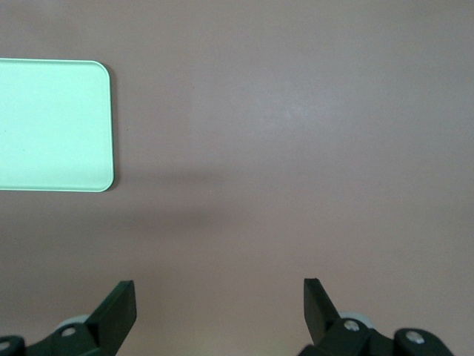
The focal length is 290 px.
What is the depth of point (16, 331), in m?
0.664
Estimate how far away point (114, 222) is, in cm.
62.4
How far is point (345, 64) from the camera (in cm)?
57.1
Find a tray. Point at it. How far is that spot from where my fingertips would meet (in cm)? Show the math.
Where the fingertips would meet: pixel (219, 283), depth ≈ 16.4 cm
Tray: pixel (55, 101), depth ≈ 58.4 cm
Ahead = object depth - fingertip depth = 58.4 - 16.4 = 42.0 cm
Right of the fingertips ≈ -36.7 cm
Down from the fingertips ≈ -21.8 cm
Total distance = √(ahead² + right² + down²) = √(42.0² + (-36.7)² + (-21.8)²) = 59.9 cm
